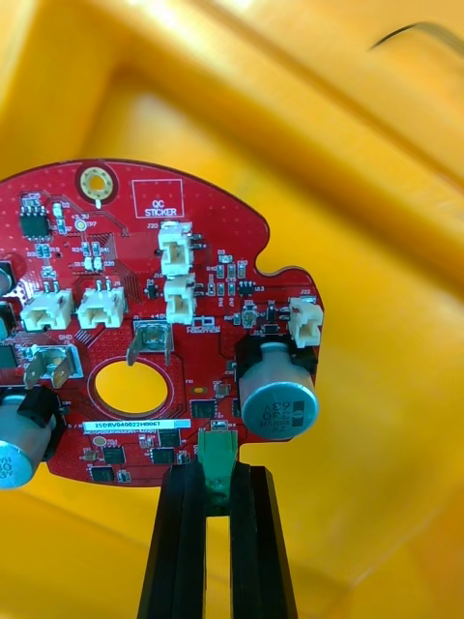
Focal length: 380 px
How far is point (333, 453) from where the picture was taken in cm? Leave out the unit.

24.1

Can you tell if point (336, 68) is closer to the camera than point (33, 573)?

Yes.

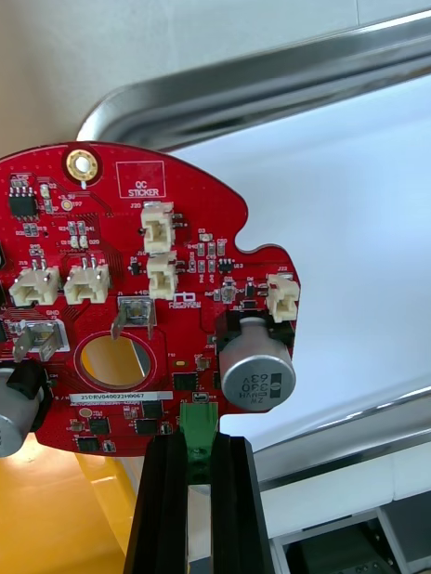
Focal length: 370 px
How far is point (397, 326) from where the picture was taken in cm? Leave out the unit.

25.4

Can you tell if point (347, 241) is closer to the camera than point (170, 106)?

No.

